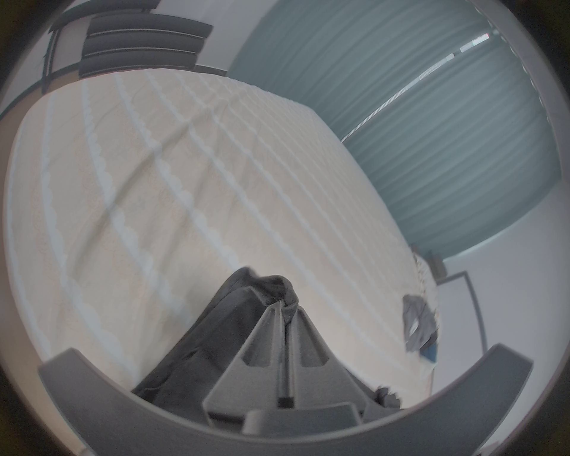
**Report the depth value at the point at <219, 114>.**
10.4 inches

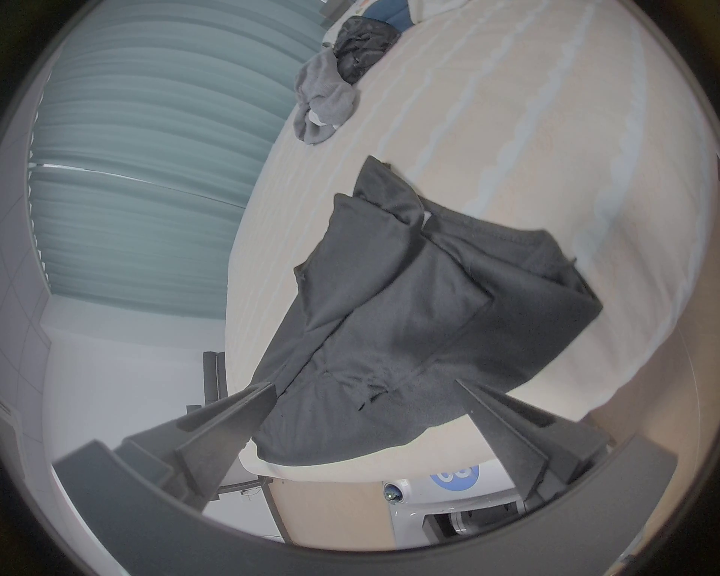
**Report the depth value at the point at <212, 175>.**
44.4 inches

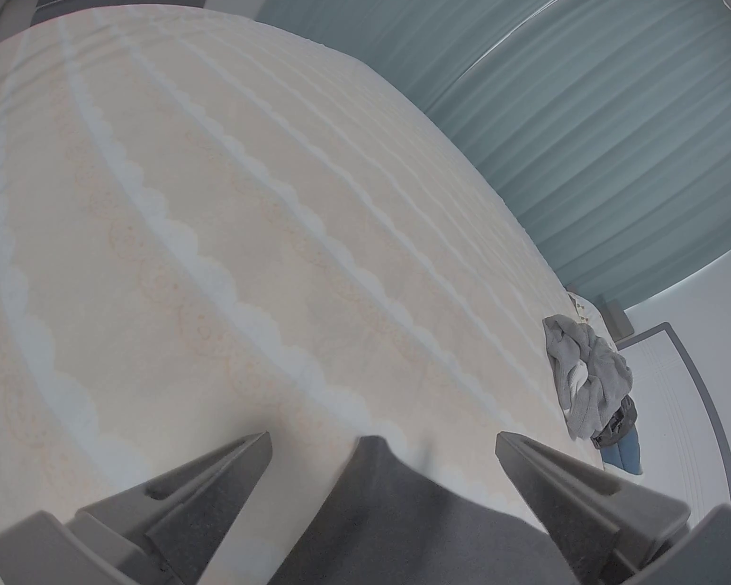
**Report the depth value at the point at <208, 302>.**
3.8 inches

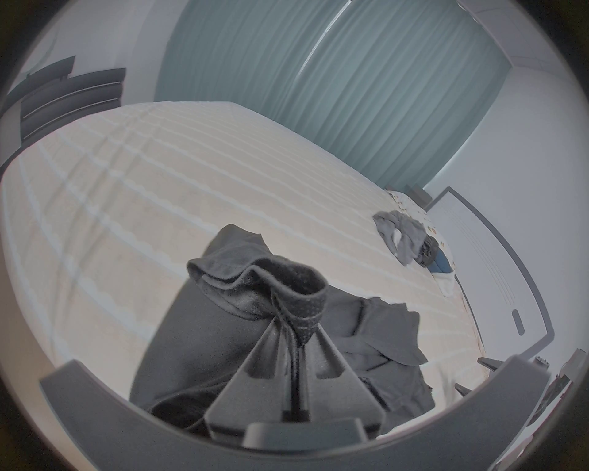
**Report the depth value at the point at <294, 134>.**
39.7 inches

